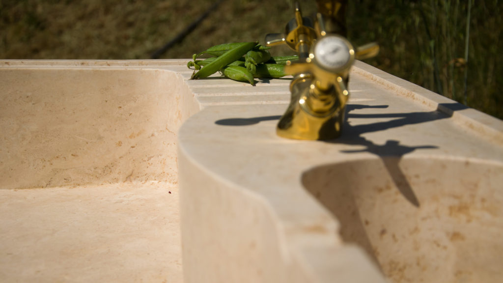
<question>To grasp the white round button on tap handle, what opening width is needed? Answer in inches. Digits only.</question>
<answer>1.0</answer>
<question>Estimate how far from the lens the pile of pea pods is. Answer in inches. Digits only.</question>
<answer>35.0</answer>
